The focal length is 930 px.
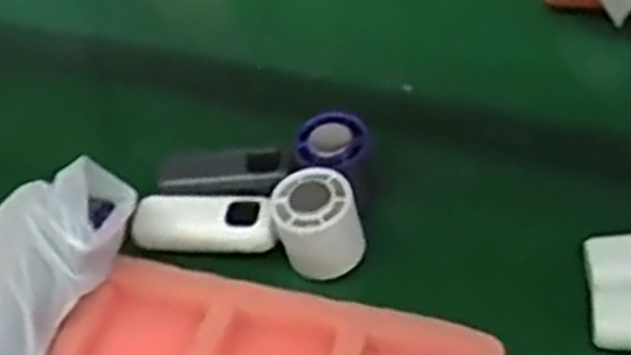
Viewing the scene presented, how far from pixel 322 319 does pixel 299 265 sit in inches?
2.79

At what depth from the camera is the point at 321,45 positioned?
0.860 m

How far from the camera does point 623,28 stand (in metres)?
0.763

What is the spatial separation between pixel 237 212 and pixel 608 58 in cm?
35.5

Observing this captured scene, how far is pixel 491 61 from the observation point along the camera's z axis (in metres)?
0.810

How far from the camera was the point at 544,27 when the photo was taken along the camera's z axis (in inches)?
31.33

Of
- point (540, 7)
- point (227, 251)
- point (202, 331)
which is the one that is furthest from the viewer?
point (540, 7)

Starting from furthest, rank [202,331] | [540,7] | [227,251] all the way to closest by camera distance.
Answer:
[540,7] > [227,251] > [202,331]

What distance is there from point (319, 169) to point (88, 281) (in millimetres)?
167

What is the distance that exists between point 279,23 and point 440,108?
0.242 metres

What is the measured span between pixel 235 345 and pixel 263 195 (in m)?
0.109

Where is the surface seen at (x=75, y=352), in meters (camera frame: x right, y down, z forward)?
(-0.145, 0.105, 0.557)

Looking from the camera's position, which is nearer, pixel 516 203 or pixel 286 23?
pixel 516 203

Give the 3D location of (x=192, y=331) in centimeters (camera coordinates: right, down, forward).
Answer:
(-7.6, 9.4, 56.9)

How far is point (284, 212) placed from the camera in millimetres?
601

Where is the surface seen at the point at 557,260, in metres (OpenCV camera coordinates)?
(0.164, 0.056, 0.628)

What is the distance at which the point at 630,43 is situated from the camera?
2.488 ft

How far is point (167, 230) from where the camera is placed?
25.06 inches

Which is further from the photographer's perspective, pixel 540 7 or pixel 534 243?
pixel 540 7

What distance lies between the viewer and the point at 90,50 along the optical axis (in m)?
0.794

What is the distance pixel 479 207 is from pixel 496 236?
24 millimetres

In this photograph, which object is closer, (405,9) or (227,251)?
(227,251)

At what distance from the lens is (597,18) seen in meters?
0.776
